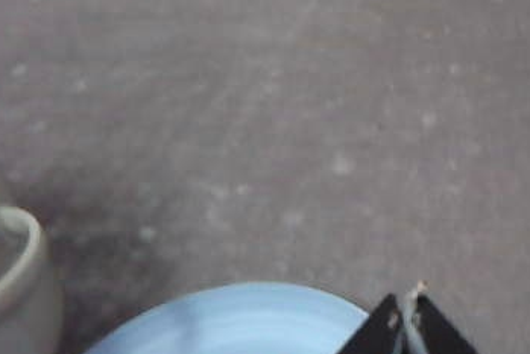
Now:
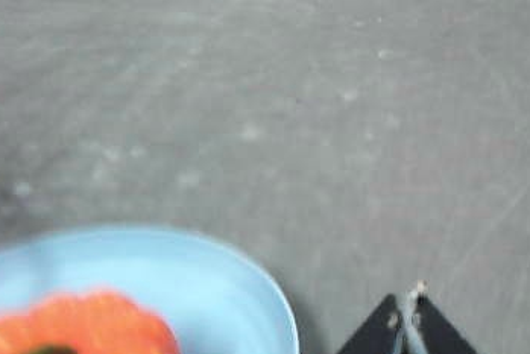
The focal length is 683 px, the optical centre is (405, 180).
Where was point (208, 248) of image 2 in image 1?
[329, 301]
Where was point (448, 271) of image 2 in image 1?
out of view
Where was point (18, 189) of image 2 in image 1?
[143, 232]
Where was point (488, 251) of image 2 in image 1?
out of view
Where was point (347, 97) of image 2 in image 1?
[426, 122]
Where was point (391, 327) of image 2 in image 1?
on the gripper
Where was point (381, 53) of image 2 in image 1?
[454, 70]
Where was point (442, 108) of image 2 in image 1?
[519, 132]
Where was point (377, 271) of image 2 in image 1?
[478, 314]
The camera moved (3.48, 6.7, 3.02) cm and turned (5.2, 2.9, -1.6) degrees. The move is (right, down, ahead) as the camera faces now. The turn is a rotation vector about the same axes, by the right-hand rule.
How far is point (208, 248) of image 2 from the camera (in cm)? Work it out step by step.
Same point in image 1: (329, 301)
Lens distortion: small
Without the rotation = (329, 301) rotated by (-5.2, -2.9, 1.6) degrees = (287, 365)
Parallax in y = 365 − 248 = 117 px
Pixels from centre = 365 − 180 = 185 px
Depth = (focal length × move down − pixels from centre × move ahead) / parallax = (683 × 6.7 − 185 × 3.02) / 117 = (4576.1 − 558.7) / 117 = 4017.4 / 117 = 34.3 cm
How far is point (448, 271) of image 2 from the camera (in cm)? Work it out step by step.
Same point in image 1: out of view, so can't triangulate
Estimated depth ≈ 36.4 cm
